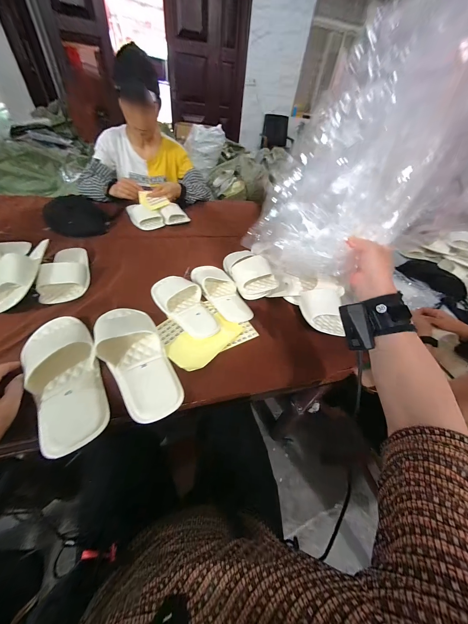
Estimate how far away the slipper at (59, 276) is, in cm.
55.9
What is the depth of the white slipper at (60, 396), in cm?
37.3
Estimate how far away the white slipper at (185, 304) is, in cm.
52.2
